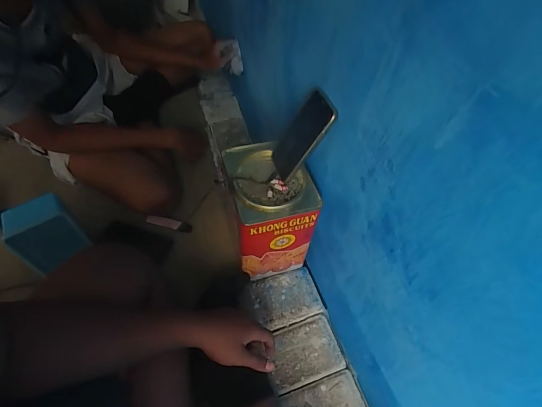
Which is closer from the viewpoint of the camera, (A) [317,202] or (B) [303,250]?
(A) [317,202]

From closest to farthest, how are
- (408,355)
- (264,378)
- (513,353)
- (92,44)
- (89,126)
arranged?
1. (513,353)
2. (408,355)
3. (264,378)
4. (89,126)
5. (92,44)

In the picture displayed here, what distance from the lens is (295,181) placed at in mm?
576

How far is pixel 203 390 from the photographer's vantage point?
1.955 ft

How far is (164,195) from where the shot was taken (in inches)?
28.97

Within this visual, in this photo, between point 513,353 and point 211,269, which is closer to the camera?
point 513,353

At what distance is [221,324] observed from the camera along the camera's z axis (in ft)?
1.620

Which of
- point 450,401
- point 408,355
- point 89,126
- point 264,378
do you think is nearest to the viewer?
point 450,401

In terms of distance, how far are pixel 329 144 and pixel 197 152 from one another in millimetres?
412

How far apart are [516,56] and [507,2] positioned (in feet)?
0.115

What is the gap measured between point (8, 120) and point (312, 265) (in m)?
0.670

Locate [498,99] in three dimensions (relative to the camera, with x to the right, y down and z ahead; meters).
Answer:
(0.163, -0.074, 0.235)

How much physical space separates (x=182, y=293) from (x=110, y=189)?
0.289 meters

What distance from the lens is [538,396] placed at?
25.6 centimetres

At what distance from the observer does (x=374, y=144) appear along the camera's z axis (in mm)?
396

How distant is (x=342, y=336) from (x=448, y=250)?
0.370m

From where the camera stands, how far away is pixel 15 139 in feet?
2.759

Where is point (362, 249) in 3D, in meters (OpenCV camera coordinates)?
(0.134, 0.067, 0.483)

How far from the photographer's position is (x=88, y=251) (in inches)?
25.16

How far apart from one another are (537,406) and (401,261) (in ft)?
0.563

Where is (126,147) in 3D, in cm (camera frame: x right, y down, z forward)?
(-32.8, -12.7, 74.7)

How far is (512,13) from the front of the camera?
215mm

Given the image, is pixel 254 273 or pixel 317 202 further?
pixel 254 273
